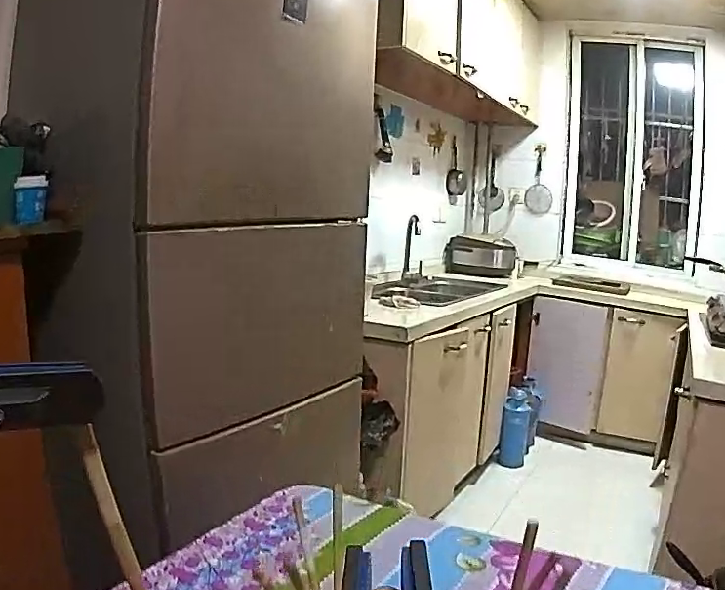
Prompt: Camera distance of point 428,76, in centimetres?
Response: about 220.9 cm

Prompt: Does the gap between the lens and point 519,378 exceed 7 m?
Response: no

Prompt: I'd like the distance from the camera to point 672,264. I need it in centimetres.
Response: about 309.8 cm

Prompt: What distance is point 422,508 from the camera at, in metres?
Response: about 1.945 m

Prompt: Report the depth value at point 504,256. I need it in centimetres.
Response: about 306.0 cm

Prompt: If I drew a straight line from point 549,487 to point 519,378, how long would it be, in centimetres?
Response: about 66.1 cm

